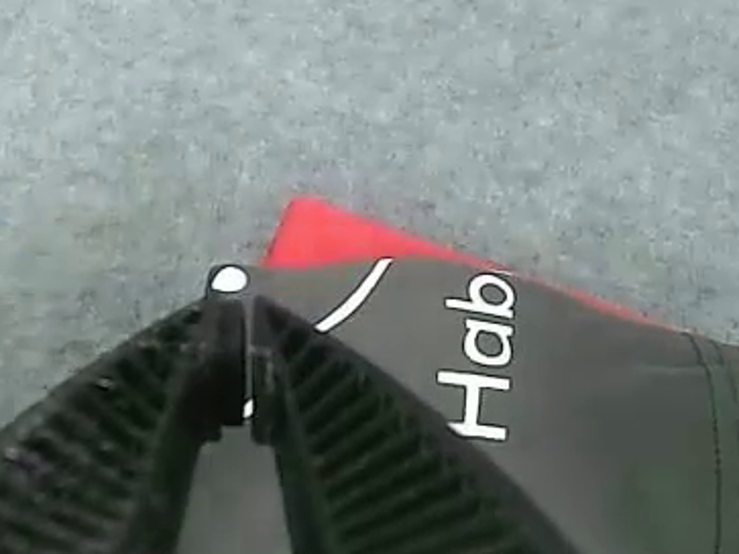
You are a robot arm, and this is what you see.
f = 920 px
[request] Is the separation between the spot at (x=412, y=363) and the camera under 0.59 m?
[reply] yes
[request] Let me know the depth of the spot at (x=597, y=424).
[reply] 0.254 m
